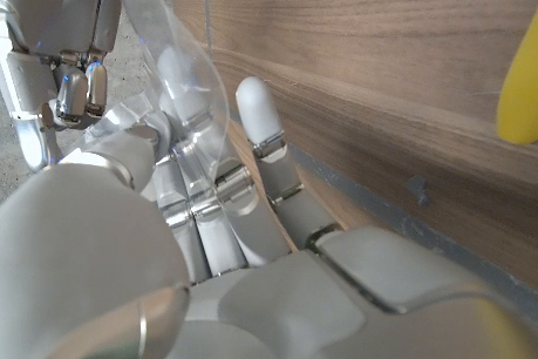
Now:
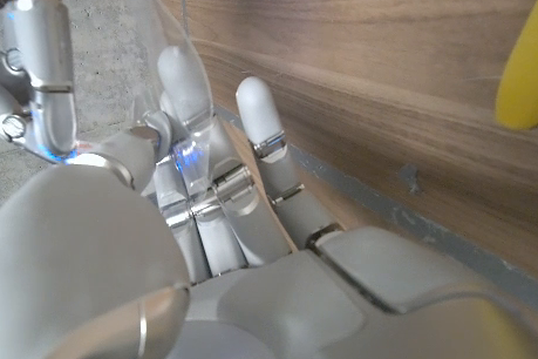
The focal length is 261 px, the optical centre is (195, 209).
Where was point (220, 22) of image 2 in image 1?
[241, 33]
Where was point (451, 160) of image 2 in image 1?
[459, 172]
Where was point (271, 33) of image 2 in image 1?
[288, 44]
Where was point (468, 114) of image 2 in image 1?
[474, 127]
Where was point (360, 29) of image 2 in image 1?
[372, 43]
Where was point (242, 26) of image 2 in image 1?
[261, 37]
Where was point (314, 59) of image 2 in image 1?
[328, 70]
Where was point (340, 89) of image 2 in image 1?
[352, 100]
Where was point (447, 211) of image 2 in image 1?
[454, 223]
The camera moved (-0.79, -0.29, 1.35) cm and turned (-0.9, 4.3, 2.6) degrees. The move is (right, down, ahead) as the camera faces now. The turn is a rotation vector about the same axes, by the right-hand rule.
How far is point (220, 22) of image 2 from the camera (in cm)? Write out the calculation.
Same point in image 1: (241, 33)
Lens distortion: small, but non-square pixels can throw off triangulation
Depth: about 35.7 cm
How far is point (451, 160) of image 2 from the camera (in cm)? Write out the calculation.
Same point in image 1: (459, 172)
Lens distortion: small
Corrected for the turn = (459, 172) rotated by (0.9, -4.3, -2.6) degrees = (421, 160)
Disparity in x = 421 - 451 = -30 px
Pixels from centre = 421 - 195 = 226 px
Depth = (focal length * move right - pixels from centre * move ahead) / disparity = (261 * (-0.79) - 226 * 1.35) / (-30) = (-206.19 - 305.1) / (-30) = -511.29 / (-30) = 17.0 cm
